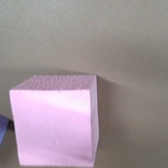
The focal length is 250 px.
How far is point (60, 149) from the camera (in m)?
0.194
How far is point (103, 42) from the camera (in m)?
0.224
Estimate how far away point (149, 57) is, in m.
0.225
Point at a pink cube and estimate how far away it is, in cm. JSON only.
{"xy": [55, 120], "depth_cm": 18.8}
